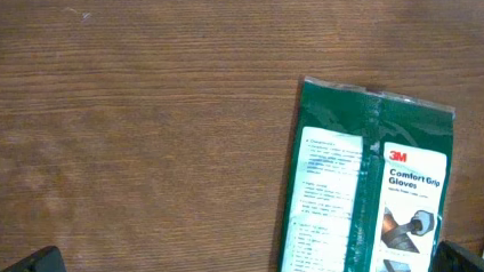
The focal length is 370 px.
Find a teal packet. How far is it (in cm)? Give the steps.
Pixel: (372, 144)
Edge pixels: (285, 208), (439, 230)
Span in pixels = √((439 - 285)² + (230 - 208)²) = 156 px
True span ≈ 13.1 cm
Distance from the camera = focal length × true span / span in pixels = 370 × 13.1 / 156 = 31.1 cm
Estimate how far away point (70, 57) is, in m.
0.317
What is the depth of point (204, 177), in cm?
31.3
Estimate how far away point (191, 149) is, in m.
0.316
